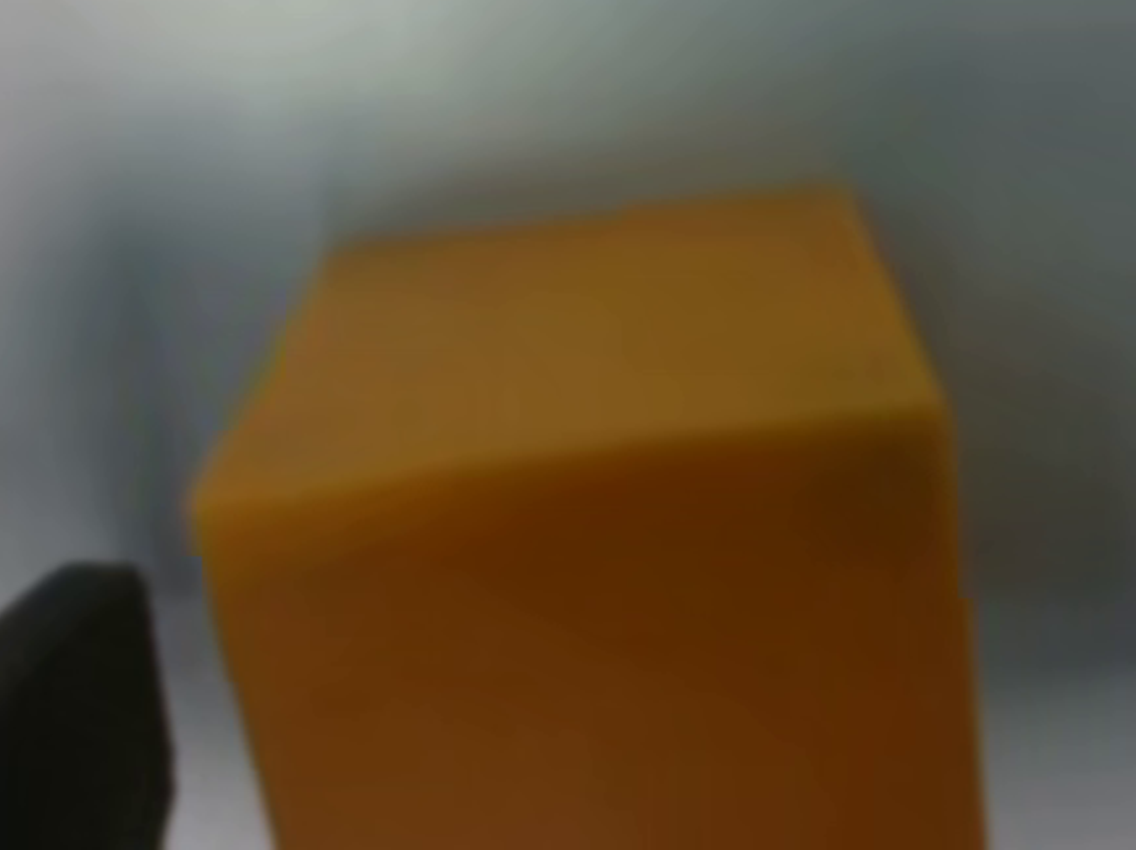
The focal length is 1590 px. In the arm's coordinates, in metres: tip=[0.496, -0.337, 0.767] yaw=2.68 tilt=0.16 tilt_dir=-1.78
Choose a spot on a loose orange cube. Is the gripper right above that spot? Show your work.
Loose orange cube: at (599, 510)
Going straight down, the gripper lands at: (660, 620)
Error right in the picture ≈ -0.004 m
Error up in the picture ≈ 0.021 m
Picture right, in the arm's axes = (cos(yaw), sin(yaw)) = (cos(2.68), sin(2.68)) = (-0.895, 0.445)
Picture up, in the arm's axes = (-sin(yaw), cos(yaw)) = (-0.445, -0.895)
Move = error right * picture right + error up * picture up = -0.004 * (-0.895, 0.445) + 0.021 * (-0.445, -0.895) = (-0.006, -0.021) m
Target = tip + move = (0.496, -0.337) + (-0.006, -0.021) = (0.490, -0.358) m
Length of the move = sqrt((-0.006)^2 + (-0.021)^2) = 0.022 m
Lined up (within 0.02 m)? 0.022 >= 0.02, so no
